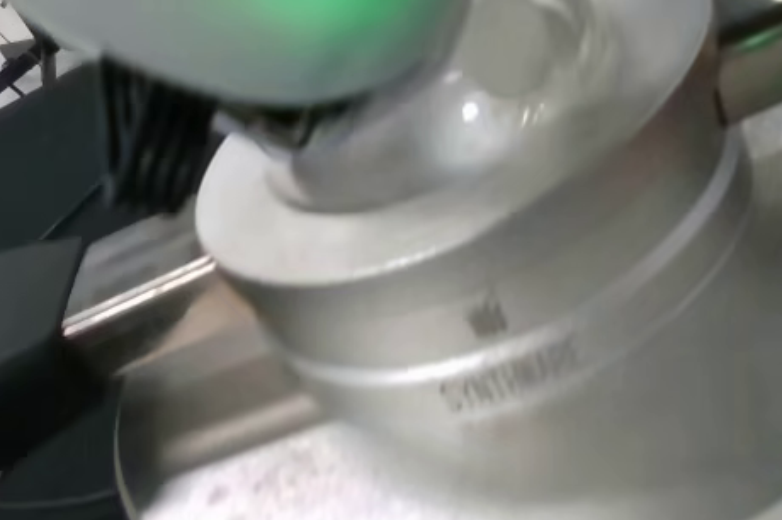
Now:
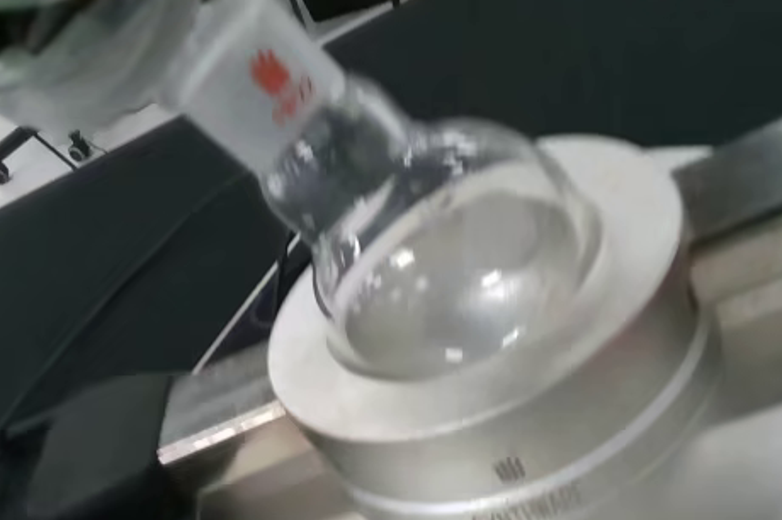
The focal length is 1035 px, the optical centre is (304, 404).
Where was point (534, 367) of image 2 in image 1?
[522, 184]
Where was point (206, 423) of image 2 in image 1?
[122, 288]
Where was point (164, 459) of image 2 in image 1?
[68, 330]
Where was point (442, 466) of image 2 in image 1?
[403, 318]
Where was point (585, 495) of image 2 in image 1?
[581, 356]
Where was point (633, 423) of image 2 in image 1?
[644, 263]
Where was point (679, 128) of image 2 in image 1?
hidden
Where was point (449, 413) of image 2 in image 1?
[412, 246]
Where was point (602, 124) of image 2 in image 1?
hidden
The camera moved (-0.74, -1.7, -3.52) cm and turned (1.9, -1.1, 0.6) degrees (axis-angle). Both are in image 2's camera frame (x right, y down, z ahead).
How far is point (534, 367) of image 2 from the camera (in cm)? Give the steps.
Same point in image 1: (522, 184)
Lens distortion: small
Without the rotation = (522, 184) rotated by (-1.9, 1.1, -0.6) degrees = (539, 216)
Disparity in y = 216 - 367 = -151 px
Pixels from centre = 216 - 404 = -188 px
Depth = (focal length × move down - pixels from centre × move ahead) / disparity = (1035 × (-1.7) - (-188) × (-3.52)) / (-151) = (-1759.5 - 661.76) / (-151) = -2421.26 / (-151) = 16.0 cm
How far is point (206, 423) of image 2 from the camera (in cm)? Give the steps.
Same point in image 1: (122, 288)
Lens distortion: small
Without the rotation = (122, 288) rotated by (-1.9, 1.1, -0.6) degrees = (142, 325)
Disparity in y = 325 - 423 = -98 px
Pixels from centre = 325 - 404 = -79 px
Depth = (focal length × move down - pixels from centre × move ahead) / disparity = (1035 × (-1.7) - (-79) × (-3.52)) / (-98) = (-1759.5 - 278.08) / (-98) = -2037.58 / (-98) = 20.8 cm
